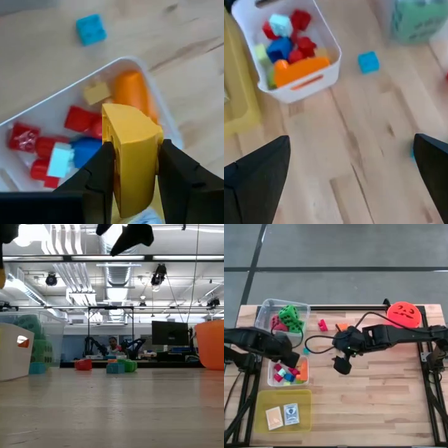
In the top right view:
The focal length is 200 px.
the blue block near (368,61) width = 39mm
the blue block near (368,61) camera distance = 373mm
